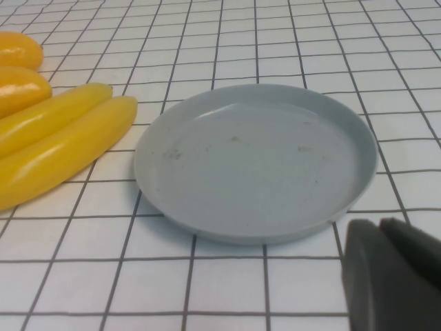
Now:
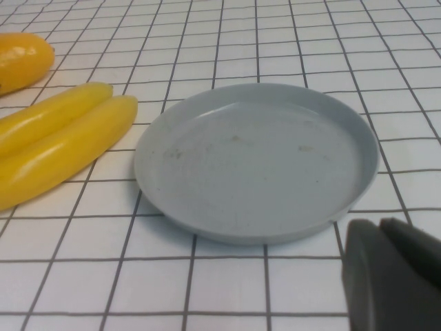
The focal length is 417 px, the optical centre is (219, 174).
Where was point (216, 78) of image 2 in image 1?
[216, 79]
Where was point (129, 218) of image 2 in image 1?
[129, 219]
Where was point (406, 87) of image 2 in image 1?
[405, 88]
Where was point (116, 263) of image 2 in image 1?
[116, 263]
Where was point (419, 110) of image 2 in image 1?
[418, 111]
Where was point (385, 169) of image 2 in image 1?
[384, 170]
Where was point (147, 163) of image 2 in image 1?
[147, 163]
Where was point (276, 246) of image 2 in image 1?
[275, 246]
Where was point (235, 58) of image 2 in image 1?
[234, 59]
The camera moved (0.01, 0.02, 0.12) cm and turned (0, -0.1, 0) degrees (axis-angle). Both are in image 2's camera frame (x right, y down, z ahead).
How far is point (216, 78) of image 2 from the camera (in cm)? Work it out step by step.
Match in image 1: (216, 79)
Lens distortion: small
Corrected for the turn = (216, 79) rotated by (0, 0.1, 0) degrees = (217, 79)
Shift in x = 217 − 216 = 1 px, too small to triangulate
Estimated depth ≈ 46.4 cm
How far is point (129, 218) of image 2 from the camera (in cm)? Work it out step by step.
Match in image 1: (129, 219)
Lens distortion: small
Corrected for the turn = (129, 219) rotated by (0, 0.1, 0) degrees = (130, 219)
Shift in x = 130 − 129 = 1 px, too small to triangulate
Estimated depth ≈ 31.8 cm
